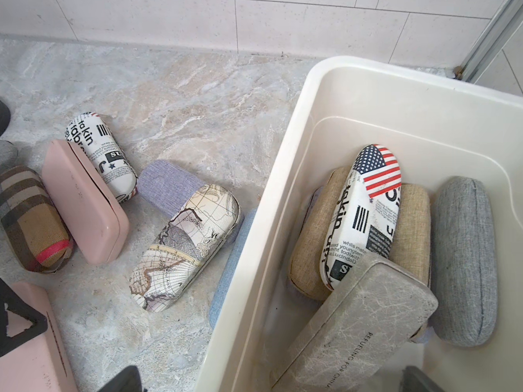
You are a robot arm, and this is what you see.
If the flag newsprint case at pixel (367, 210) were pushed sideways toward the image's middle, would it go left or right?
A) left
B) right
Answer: A
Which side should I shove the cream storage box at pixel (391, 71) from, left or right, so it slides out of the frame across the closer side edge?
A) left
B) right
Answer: A
